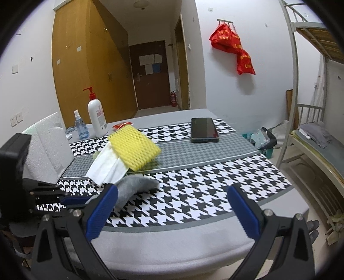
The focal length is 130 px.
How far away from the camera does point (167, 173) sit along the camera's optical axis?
25.6 cm

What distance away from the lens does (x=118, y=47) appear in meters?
2.018

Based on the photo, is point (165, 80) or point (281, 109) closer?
point (281, 109)

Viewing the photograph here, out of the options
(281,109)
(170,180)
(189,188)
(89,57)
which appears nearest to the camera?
(189,188)

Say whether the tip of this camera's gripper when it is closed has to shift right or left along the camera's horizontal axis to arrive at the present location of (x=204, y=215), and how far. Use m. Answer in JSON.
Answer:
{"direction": "right", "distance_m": 0.046}

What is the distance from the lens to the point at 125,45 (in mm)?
2554

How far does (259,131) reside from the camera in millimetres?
1427

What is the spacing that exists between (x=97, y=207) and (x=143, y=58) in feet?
13.409

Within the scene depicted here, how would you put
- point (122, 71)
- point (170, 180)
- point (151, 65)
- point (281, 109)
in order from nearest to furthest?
point (170, 180) → point (281, 109) → point (122, 71) → point (151, 65)

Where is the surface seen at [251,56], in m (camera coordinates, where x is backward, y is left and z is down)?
(-1.061, -0.924, -1.047)

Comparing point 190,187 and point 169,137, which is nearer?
point 190,187

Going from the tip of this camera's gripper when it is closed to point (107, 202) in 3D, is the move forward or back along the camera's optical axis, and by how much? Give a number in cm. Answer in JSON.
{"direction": "back", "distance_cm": 4.2}

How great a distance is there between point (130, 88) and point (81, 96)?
2.144 meters

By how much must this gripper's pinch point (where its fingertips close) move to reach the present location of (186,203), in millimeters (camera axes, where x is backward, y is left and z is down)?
(-61, -21, 52)

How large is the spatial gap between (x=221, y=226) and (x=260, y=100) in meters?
1.740

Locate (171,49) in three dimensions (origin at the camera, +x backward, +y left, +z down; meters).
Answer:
(-3.053, 0.017, -2.788)

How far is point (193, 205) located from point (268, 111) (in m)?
1.876

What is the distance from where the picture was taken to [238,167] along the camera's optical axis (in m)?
0.245

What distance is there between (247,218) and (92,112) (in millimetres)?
509

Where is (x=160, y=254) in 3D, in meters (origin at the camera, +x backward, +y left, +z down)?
(-0.123, 0.015, 0.134)

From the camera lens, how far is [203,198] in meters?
0.196

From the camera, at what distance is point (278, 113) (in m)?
1.440

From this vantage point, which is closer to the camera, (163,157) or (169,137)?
(163,157)

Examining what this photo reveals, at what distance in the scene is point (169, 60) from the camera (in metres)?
3.231

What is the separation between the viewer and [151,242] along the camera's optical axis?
0.138 metres

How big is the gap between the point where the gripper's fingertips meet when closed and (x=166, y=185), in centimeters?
10.6

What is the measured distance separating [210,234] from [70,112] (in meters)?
1.897
